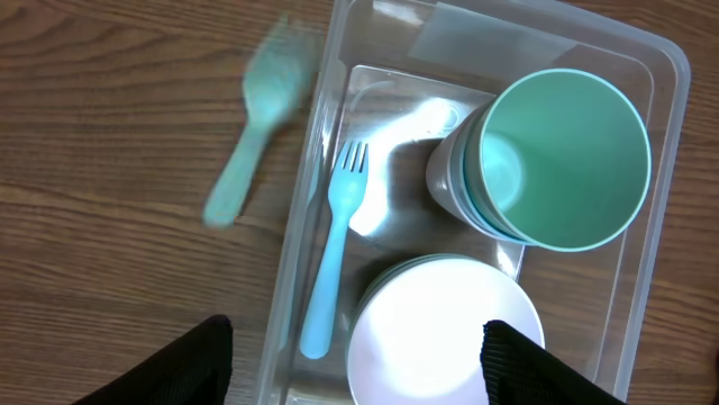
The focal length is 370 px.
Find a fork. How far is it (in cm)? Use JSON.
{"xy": [335, 266], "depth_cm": 25.1}
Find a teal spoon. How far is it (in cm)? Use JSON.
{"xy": [253, 123], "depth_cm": 26.3}
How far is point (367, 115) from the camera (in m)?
0.270
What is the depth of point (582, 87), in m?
0.162
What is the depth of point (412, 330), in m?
0.228
